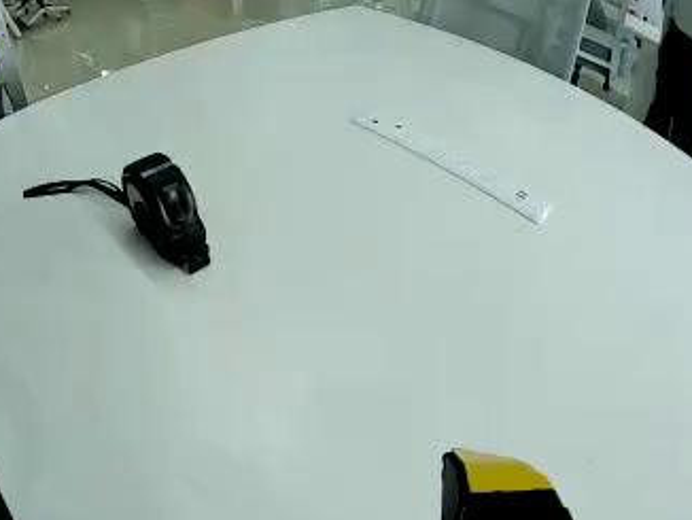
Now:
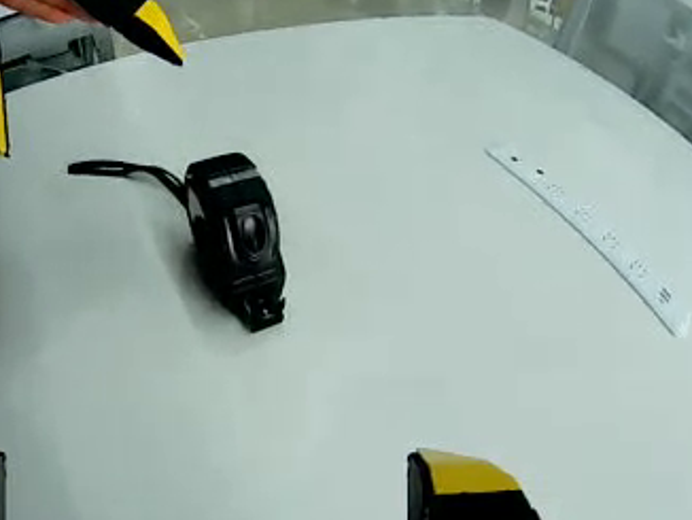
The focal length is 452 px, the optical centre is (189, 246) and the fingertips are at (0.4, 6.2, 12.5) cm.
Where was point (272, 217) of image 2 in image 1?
[189, 193]
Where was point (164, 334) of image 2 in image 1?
[129, 290]
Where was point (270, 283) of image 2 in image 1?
[196, 236]
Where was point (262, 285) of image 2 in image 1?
[190, 238]
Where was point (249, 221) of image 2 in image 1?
[173, 194]
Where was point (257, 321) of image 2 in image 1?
[192, 266]
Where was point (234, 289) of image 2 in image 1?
[172, 245]
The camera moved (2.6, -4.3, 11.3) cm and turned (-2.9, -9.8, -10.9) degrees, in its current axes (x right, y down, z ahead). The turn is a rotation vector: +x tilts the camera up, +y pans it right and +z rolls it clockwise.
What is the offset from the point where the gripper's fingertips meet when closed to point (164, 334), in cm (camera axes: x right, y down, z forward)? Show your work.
In image 1: (129, 290)
Lens distortion: small
With the camera's turn undone = (129, 290) rotated by (2.9, 9.8, 10.9) degrees = (201, 262)
Disparity in y = 262 - 334 = -72 px
Pixels from centre = 262 - 246 = 16 px
Depth = (focal length · move down - pixels from centre · move ahead) / disparity = (452 · (-4.3) - 16 · 11.3) / (-72) = (-1943.6 - 180.8) / (-72) = -2124.4 / (-72) = 29.5 cm
Right of the camera = (x - centre x) · depth / focal length = (164 - 189) · 29.5 / 452 = -1.6 cm
Down from the camera = (y - centre y) · depth / focal length = (334 - 246) · 29.5 / 452 = 5.7 cm
From the fingertips = (right, down, depth) - fingertips = (-1.6, 5.7, 29.5) - (0.4, 6.2, 12.5) = (-2.0, -0.5, 17.0) cm
Between the fingers? no
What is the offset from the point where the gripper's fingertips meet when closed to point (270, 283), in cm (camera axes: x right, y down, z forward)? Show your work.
In image 1: (196, 236)
Lens distortion: small
With the camera's turn undone = (196, 236) rotated by (2.9, 9.8, 10.9) degrees = (278, 222)
Disparity in y = 222 - 283 = -61 px
Pixels from centre = 222 - 246 = -24 px
Depth = (focal length · move down - pixels from centre · move ahead) / disparity = (452 · (-4.3) - (-24) · 11.3) / (-61) = (-1943.6 - (-271.2)) / (-61) = -1672.4 / (-61) = 27.4 cm
Right of the camera = (x - centre x) · depth / focal length = (270 - 189) · 27.4 / 452 = 4.9 cm
Down from the camera = (y - centre y) · depth / focal length = (283 - 246) · 27.4 / 452 = 2.2 cm
From the fingertips = (right, down, depth) - fingertips = (4.9, 2.2, 27.4) - (0.4, 6.2, 12.5) = (4.5, -4.0, 14.9) cm
Between the fingers? no
